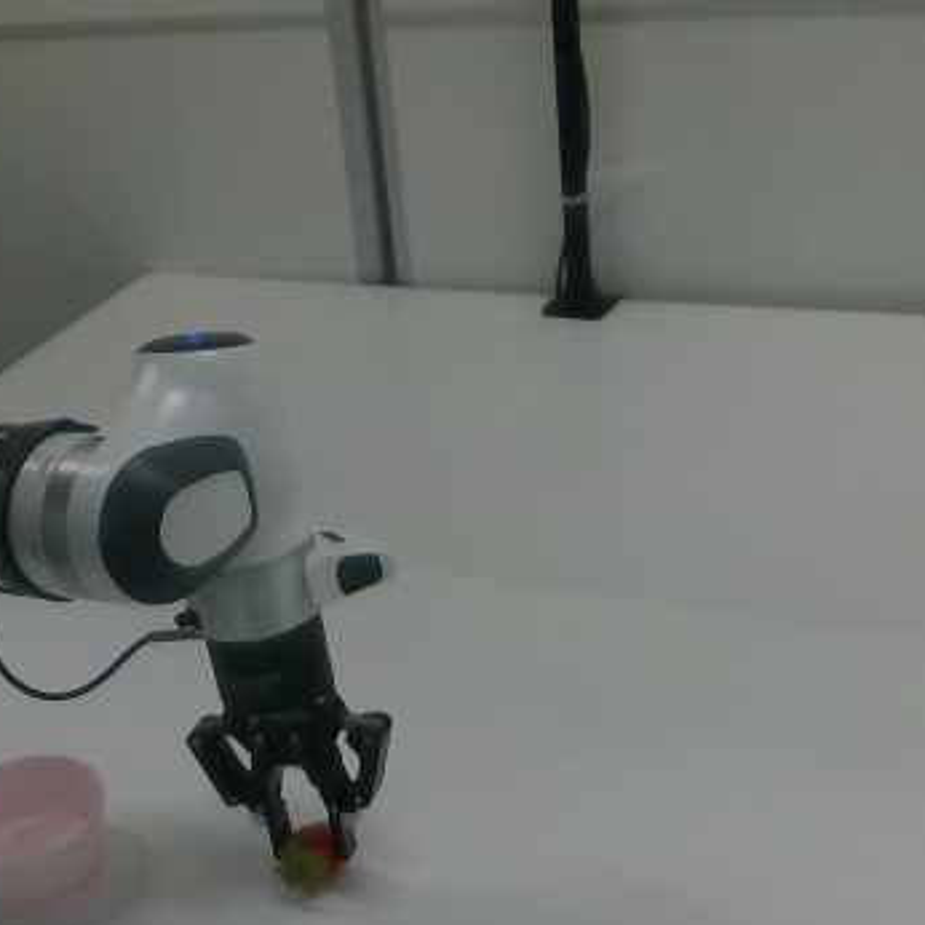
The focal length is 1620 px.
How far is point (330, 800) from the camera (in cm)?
104.9
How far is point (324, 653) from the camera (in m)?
1.019
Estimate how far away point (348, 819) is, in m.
1.058
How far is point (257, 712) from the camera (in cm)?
100.4
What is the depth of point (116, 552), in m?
0.864
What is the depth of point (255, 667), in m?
0.991
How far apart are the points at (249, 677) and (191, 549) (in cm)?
13.4
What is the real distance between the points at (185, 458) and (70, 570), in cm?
8.8
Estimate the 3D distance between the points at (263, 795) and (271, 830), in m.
0.028
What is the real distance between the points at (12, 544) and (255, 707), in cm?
18.9
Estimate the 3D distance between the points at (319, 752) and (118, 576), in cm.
22.2
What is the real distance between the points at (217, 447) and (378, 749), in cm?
23.3
